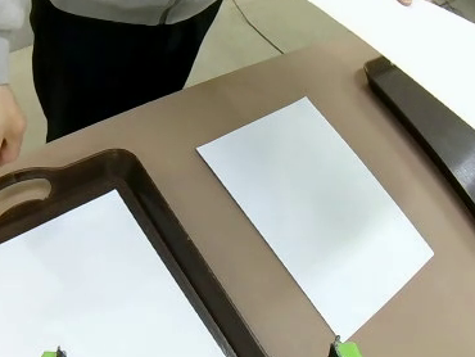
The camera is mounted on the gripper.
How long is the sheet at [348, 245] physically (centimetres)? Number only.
29
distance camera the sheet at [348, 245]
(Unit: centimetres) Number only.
57
